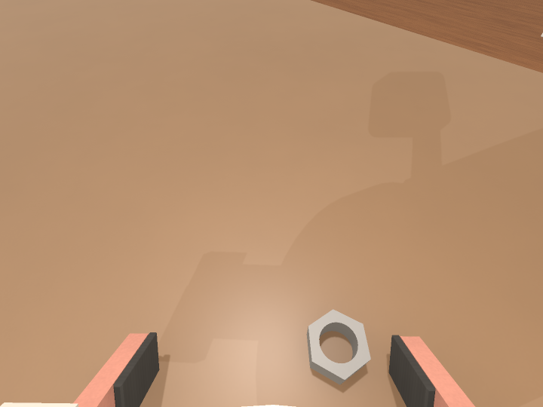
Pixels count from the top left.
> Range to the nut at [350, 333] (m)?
I'd estimate 0.102 m.
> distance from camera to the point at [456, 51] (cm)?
It's roughly 25.8 cm from the lens.
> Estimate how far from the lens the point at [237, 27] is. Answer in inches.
12.4 in.
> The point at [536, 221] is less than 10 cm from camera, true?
no
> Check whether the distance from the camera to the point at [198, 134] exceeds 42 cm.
no
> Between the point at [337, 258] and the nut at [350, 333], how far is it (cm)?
About 3.5 cm, straight-line.
